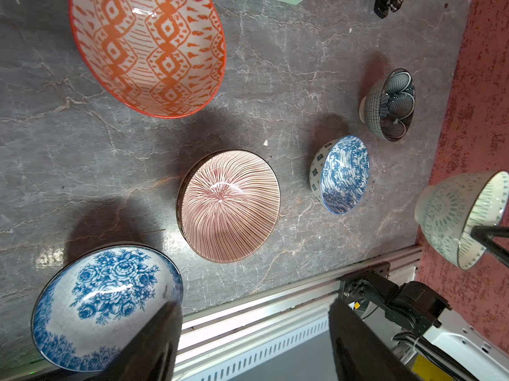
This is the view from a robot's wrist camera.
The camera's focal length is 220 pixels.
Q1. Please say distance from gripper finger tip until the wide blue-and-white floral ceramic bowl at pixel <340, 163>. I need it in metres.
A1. 0.341 m

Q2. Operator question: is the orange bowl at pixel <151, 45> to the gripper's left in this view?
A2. yes

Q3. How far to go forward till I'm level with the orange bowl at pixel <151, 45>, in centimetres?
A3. 19.0 cm

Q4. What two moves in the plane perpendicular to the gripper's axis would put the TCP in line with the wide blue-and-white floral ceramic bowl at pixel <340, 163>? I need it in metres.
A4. right: 0.155 m, down: 0.047 m

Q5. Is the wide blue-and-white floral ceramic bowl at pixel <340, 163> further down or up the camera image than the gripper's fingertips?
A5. up

